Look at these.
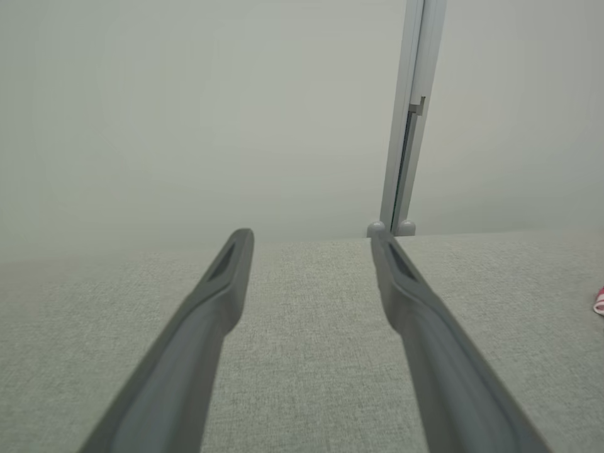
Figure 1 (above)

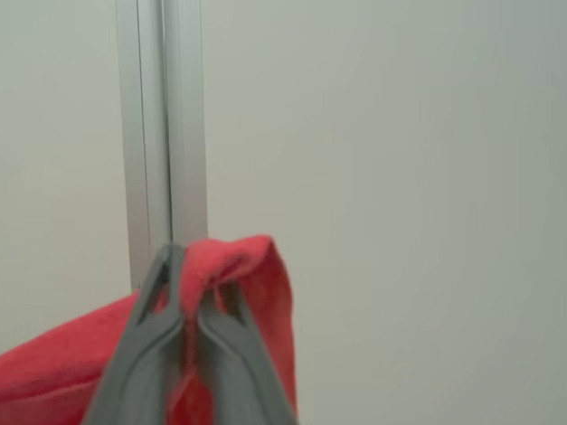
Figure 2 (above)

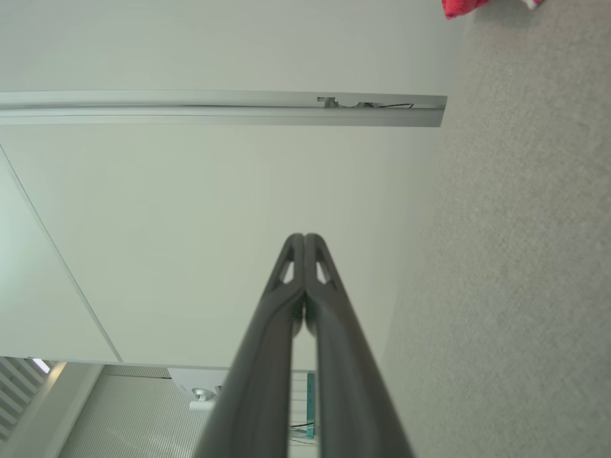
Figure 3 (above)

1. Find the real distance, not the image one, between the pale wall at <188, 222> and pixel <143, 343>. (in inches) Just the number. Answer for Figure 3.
25.4
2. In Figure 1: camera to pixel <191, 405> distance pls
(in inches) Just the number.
2.4
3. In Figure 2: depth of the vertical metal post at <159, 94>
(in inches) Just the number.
14.7
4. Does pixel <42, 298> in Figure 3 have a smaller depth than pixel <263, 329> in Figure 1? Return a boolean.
False
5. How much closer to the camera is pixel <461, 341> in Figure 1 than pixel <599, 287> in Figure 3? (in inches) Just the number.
3.1
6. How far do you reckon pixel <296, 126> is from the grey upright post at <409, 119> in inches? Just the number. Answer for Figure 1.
9.2
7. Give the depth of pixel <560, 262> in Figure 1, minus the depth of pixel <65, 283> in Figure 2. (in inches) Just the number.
-2.7
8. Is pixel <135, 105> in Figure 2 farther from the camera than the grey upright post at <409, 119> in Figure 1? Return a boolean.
False
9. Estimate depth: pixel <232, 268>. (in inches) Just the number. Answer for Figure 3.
36.8
